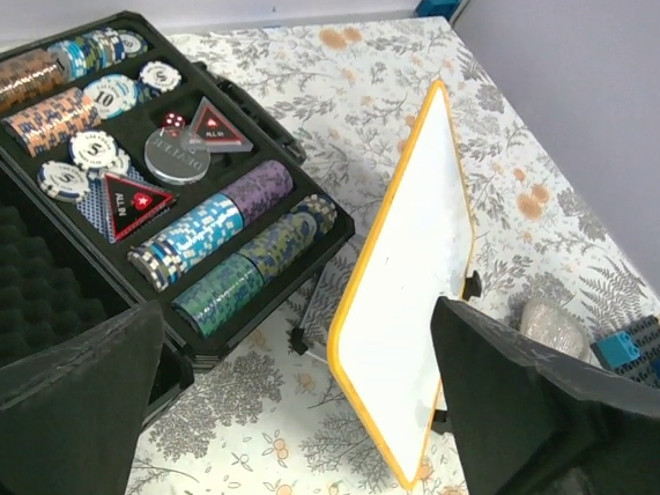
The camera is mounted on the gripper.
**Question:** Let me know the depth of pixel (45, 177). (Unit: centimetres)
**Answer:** 38 centimetres

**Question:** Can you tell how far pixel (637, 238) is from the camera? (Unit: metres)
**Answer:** 0.77 metres

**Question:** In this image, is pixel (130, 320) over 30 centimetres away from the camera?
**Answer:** No

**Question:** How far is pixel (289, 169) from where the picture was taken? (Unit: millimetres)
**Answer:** 488 millimetres

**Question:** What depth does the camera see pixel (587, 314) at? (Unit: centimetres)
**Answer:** 63 centimetres

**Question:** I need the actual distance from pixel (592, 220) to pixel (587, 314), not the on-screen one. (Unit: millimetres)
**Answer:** 165 millimetres

